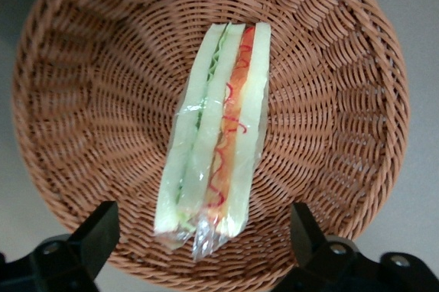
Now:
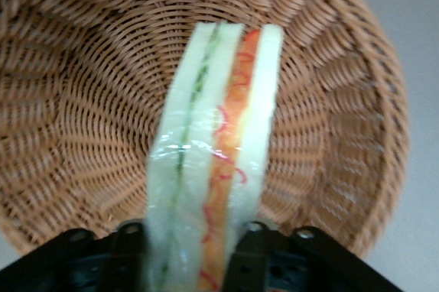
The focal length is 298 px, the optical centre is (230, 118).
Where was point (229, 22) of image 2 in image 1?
[242, 11]
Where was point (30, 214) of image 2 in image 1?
[70, 189]
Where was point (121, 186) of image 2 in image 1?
[148, 164]
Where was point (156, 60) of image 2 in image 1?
[178, 47]
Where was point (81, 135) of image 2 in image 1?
[111, 119]
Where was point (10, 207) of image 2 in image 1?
[53, 182]
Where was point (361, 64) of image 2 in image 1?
[363, 42]
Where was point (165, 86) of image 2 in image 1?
[186, 71]
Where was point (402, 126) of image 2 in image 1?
[402, 97]
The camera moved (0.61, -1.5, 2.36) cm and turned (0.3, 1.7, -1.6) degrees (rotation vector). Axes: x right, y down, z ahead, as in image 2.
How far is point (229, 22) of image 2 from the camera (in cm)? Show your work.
Match in image 1: (242, 11)
Lens distortion: small
Without the rotation = (242, 11) rotated by (-0.3, -1.7, 1.6) degrees = (236, 13)
Disparity in y = 13 - 22 = -9 px, too small to triangulate
Depth by eye ≈ 21.4 cm
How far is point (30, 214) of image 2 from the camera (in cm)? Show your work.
Match in image 1: (70, 189)
Lens distortion: small
Without the rotation = (70, 189) rotated by (-0.3, -1.7, 1.6) degrees = (56, 187)
Disparity in y = 187 - 214 = -27 px
Pixels from centre = 187 - 118 = 69 px
Depth = (focal length × move down - pixels from centre × move ahead) / disparity = (298 × (-1.5) - 69 × 2.36) / (-27) = (-447 - 162.84) / (-27) = -609.84 / (-27) = 22.6 cm
